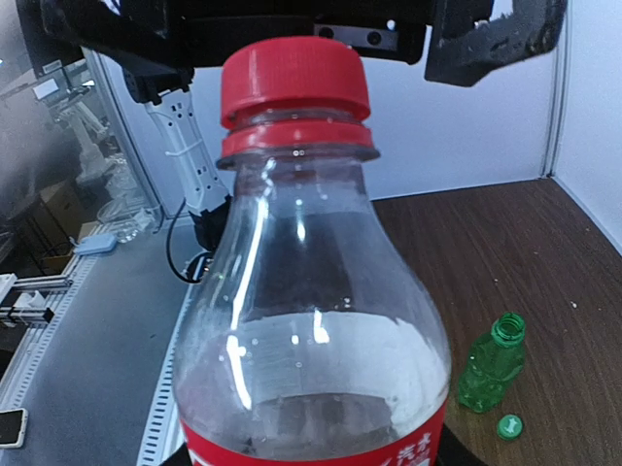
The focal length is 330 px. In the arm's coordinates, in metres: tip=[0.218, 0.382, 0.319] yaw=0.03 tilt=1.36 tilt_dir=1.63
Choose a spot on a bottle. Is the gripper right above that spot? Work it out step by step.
Bottle: at (496, 363)
Where the gripper would land: (320, 407)
Offset right in the image ≈ 0.139 m
Offset up in the image ≈ 0.097 m
Image right, in the arm's axes = (cos(yaw), sin(yaw)) = (cos(0.03), sin(0.03)) = (1.000, 0.030)
Image up, in the arm's axes = (-sin(yaw), cos(yaw)) = (-0.030, 1.000)
Move = offset right · image right + offset up · image up = 0.139 · (1.000, 0.030) + 0.097 · (-0.030, 1.000) = (0.136, 0.101) m
Goal = tip + move = (0.218, 0.382) + (0.136, 0.101) = (0.354, 0.483) m
Distance to move = √(0.136² + 0.101²) = 0.169 m
Lined up (within 0.02 m)? 0.169 ≥ 0.02, so no
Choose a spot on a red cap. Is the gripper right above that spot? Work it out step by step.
Red cap: at (293, 73)
Where the gripper would land: (320, 407)
Offset right in the image ≈ 0.010 m (measured in the arm's xy plane; from this camera angle, the point appears left of the landing spot)
Offset up in the image ≈ 0.023 m
Image right, in the arm's axes = (cos(yaw), sin(yaw)) = (cos(0.03), sin(0.03)) = (1.000, 0.030)
Image up, in the arm's axes = (-sin(yaw), cos(yaw)) = (-0.030, 1.000)
Move = offset right · image right + offset up · image up = 0.010 · (1.000, 0.030) + 0.023 · (-0.030, 1.000) = (0.009, 0.023) m
Goal = tip + move = (0.218, 0.382) + (0.009, 0.023) = (0.227, 0.405) m
Distance to move = √(0.009² + 0.023²) = 0.025 m
Lined up (within 0.02 m)? 0.025 ≥ 0.02, so no
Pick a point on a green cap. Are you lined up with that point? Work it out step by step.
Green cap: at (510, 426)
Where the gripper would land: (320, 407)
Offset right in the image ≈ 0.177 m
Offset up in the image ≈ 0.059 m (measured in the arm's xy plane; from this camera angle, the point appears below the landing spot)
Image right, in the arm's axes = (cos(yaw), sin(yaw)) = (cos(0.03), sin(0.03)) = (1.000, 0.030)
Image up, in the arm's axes = (-sin(yaw), cos(yaw)) = (-0.030, 1.000)
Move = offset right · image right + offset up · image up = 0.177 · (1.000, 0.030) + 0.059 · (-0.030, 1.000) = (0.175, 0.064) m
Goal = tip + move = (0.218, 0.382) + (0.175, 0.064) = (0.393, 0.446) m
Distance to move = √(0.175² + 0.064²) = 0.186 m
Lined up (within 0.02 m)? 0.186 ≥ 0.02, so no
